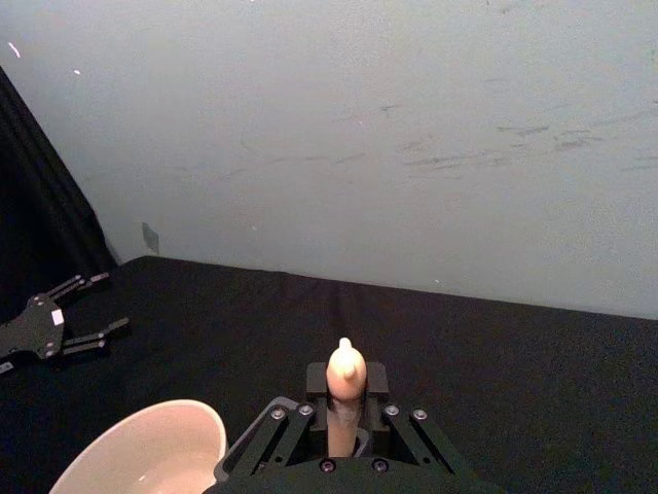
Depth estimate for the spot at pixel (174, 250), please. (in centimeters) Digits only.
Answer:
81.4
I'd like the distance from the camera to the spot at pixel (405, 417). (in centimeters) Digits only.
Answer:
13.1
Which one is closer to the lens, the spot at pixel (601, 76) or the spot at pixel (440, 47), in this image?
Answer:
spot at pixel (601, 76)
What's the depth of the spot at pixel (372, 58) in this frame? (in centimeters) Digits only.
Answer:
38.3
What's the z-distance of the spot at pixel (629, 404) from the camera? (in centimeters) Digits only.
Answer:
29.3
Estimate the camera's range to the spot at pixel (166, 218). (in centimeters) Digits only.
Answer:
76.6
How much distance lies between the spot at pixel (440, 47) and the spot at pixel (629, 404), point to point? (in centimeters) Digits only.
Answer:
31.6
